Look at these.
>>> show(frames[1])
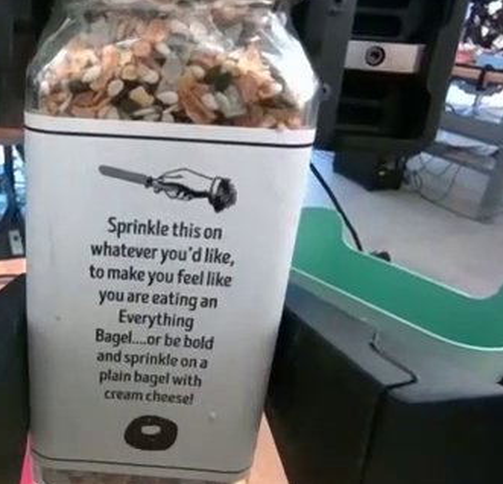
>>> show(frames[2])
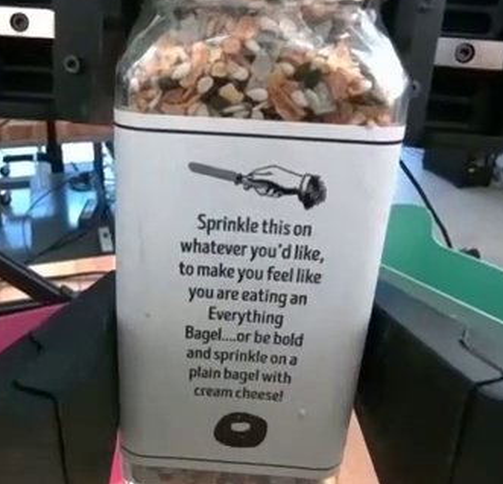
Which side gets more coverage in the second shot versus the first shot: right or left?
Left.

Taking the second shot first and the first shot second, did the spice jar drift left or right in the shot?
Left.

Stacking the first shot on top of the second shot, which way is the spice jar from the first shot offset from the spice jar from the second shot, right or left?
Left.

